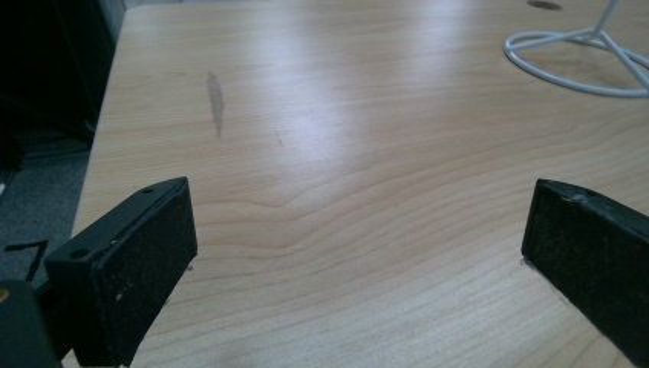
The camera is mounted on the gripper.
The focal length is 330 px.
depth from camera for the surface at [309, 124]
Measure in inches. The depth is 8.5 in.
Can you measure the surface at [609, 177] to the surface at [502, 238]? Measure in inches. roughly 3.8 in
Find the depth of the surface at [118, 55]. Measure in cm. Roughly 27.7 cm.
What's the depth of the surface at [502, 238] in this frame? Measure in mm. 157 mm or so.
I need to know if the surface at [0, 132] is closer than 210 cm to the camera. yes
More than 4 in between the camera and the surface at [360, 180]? yes
